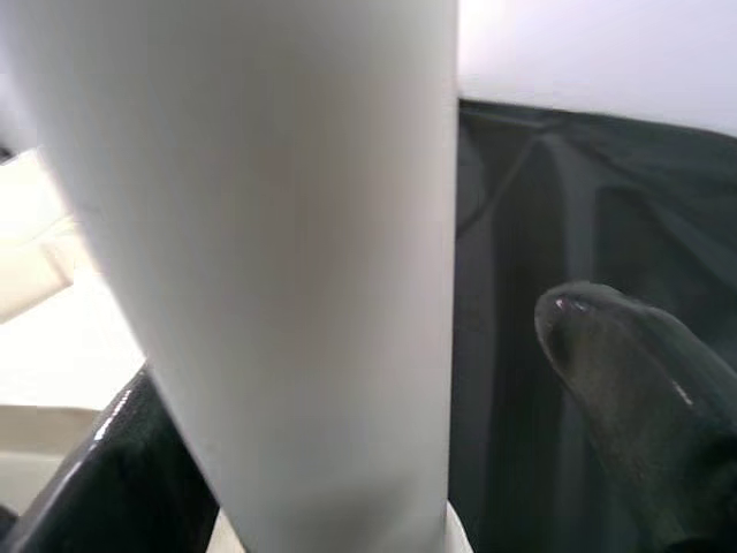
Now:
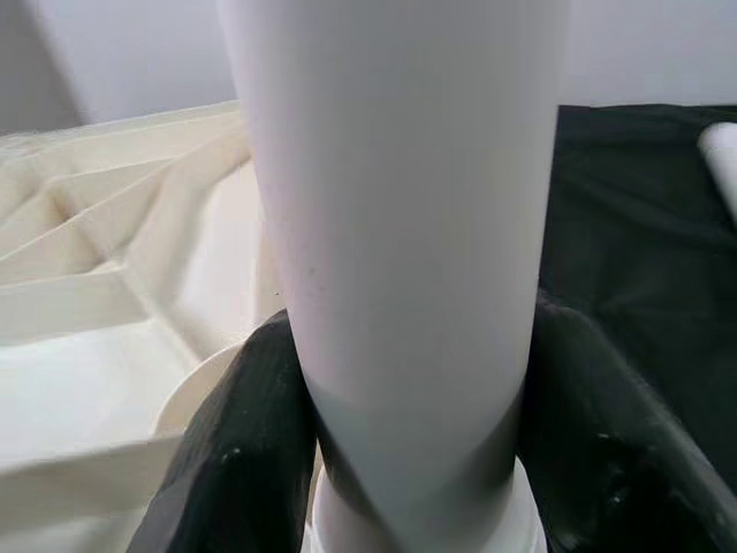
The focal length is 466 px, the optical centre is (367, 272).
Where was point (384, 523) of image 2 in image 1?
out of view
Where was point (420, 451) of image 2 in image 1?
out of view
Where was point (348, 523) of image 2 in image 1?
out of view
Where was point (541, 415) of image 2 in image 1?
on the gripper
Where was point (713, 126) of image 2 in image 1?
out of view
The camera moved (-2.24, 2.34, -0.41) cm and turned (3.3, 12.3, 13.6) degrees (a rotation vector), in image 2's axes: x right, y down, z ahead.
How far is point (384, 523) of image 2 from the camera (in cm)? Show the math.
In image 1: out of view, so can't triangulate
Estimated depth: about 7.0 cm
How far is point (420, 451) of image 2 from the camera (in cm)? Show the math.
In image 1: out of view, so can't triangulate
Estimated depth: about 6.1 cm
